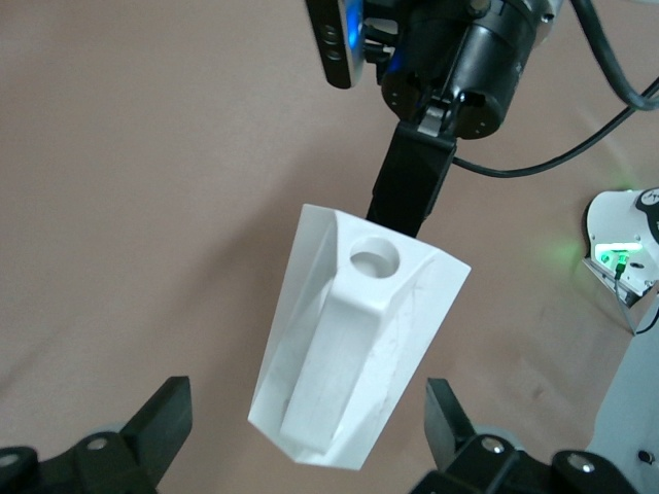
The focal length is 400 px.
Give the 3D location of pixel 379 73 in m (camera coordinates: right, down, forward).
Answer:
(0.032, -0.124, 0.277)

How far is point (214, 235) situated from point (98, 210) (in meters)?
0.15

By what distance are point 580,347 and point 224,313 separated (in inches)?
26.36

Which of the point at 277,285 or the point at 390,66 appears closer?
the point at 390,66

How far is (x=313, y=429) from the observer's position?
0.17 metres

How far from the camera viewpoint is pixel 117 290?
0.51 meters

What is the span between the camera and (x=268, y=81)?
59.5 centimetres

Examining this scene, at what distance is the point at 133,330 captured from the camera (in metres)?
0.51

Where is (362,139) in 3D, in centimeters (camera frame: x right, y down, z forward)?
(4.8, -18.0, 64.1)

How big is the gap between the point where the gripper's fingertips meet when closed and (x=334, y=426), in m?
0.01

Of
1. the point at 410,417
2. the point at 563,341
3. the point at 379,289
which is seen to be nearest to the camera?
the point at 379,289

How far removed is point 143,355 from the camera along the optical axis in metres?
0.51

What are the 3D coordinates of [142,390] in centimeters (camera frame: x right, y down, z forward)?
(-24.4, 17.9, 50.9)

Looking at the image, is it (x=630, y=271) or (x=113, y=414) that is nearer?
(x=113, y=414)

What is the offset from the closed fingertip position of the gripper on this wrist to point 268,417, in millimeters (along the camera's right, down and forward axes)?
(-18, 12, 13)

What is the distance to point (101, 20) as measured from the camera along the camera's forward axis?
52.5 centimetres

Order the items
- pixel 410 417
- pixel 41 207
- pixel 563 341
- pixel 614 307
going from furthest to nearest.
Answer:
pixel 614 307, pixel 563 341, pixel 410 417, pixel 41 207

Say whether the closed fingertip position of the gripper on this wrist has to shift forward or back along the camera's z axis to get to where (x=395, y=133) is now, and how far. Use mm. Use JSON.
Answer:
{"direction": "forward", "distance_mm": 36}

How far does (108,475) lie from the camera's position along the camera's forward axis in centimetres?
8.8

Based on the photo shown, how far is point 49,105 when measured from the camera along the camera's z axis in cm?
49.8

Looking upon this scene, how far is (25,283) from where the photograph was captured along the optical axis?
1.560ft

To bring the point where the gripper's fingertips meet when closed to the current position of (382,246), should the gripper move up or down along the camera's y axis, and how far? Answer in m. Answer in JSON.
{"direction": "up", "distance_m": 0.064}

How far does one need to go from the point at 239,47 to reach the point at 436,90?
0.47 m

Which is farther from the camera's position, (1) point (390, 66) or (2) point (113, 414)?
(2) point (113, 414)

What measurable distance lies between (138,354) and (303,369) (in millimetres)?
431

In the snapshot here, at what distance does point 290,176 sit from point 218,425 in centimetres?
36.5

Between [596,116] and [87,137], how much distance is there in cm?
92.4
